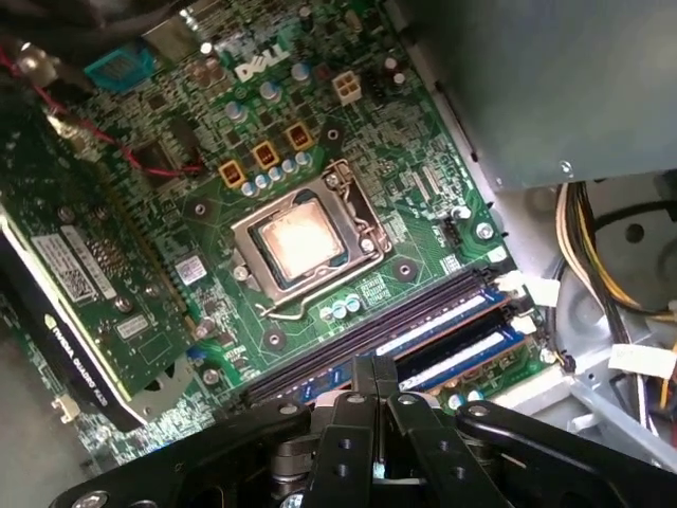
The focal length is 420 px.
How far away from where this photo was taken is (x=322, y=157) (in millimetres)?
202

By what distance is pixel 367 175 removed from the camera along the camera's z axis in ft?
0.668

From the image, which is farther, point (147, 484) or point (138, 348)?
point (138, 348)

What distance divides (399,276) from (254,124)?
103 mm

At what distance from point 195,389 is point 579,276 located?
0.208 meters

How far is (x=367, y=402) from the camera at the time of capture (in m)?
0.120

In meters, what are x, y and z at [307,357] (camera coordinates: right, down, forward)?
(-0.016, 0.049, 0.208)

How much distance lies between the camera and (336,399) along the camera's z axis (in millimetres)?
124

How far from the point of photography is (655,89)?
0.089 metres

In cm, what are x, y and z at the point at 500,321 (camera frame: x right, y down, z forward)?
(7.6, 2.9, 19.6)

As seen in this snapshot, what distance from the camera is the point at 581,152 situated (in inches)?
4.92

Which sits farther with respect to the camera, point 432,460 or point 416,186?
point 416,186

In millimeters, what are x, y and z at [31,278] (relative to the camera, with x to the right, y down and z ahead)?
(-104, 7, 139)

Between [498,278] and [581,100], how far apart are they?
97mm

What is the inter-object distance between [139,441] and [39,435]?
0.045 metres

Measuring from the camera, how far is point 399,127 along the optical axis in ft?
0.658

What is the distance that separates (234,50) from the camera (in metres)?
0.198

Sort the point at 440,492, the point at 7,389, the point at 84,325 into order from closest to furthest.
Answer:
the point at 440,492 → the point at 84,325 → the point at 7,389

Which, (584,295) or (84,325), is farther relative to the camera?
(584,295)

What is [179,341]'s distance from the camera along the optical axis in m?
0.188

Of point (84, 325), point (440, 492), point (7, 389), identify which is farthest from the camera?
point (7, 389)

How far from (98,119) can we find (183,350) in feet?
0.396

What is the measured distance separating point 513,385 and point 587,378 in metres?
0.038
